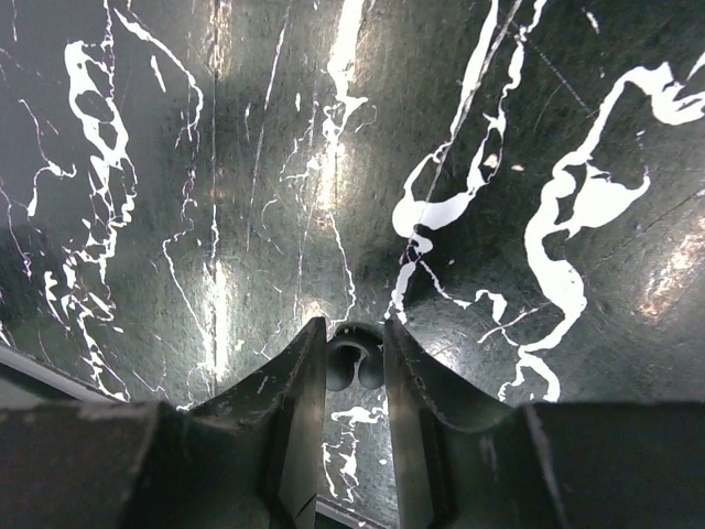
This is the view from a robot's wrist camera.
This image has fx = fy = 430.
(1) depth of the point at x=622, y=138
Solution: About 10.6 cm.
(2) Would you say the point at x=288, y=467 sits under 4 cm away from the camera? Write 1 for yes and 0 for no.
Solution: 0
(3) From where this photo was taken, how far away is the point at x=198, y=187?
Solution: I'd estimate 16.0 cm.
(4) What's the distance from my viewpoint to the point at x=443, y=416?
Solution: It's 6.7 cm away.
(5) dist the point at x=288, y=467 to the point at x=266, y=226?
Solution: Around 10.1 cm.
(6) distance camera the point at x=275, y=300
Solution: 17.5 cm or so.
